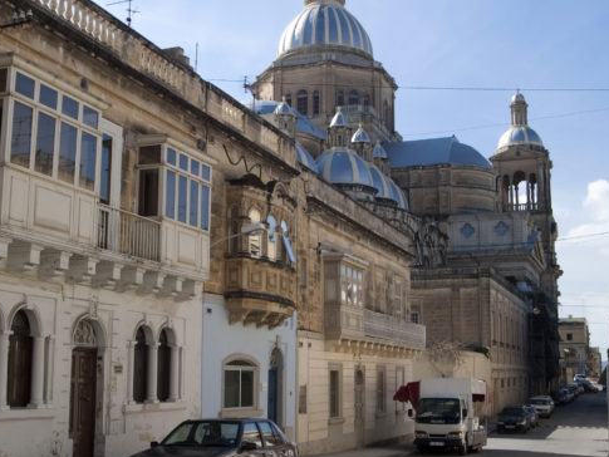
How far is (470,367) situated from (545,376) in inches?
1242

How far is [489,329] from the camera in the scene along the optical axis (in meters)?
50.0

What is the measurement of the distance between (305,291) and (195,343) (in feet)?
24.7

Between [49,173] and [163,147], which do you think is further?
[163,147]

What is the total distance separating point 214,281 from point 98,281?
479 centimetres

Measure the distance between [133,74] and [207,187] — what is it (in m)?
3.26

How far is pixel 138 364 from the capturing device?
1729 cm

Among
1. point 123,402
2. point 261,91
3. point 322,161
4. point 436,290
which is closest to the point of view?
point 123,402

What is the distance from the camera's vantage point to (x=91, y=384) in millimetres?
15779

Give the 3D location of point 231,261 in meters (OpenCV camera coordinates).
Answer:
(-1.79, 0.82, 20.47)

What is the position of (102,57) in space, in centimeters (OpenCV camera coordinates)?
(-391, -331, 1607)

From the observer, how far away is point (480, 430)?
29295mm

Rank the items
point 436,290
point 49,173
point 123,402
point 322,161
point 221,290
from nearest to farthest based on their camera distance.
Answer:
point 49,173
point 123,402
point 221,290
point 436,290
point 322,161

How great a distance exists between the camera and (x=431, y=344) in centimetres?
4579

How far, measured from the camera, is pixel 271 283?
21720mm

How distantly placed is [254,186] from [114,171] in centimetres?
536

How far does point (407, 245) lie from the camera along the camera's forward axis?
3885cm

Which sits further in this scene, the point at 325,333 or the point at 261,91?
the point at 261,91

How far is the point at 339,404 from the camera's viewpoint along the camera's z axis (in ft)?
92.5

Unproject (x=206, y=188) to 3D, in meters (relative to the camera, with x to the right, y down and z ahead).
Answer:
(-2.24, -0.90, 18.99)

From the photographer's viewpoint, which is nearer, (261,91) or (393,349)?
(393,349)

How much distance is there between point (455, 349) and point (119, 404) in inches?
1170

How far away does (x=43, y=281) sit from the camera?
14312 millimetres
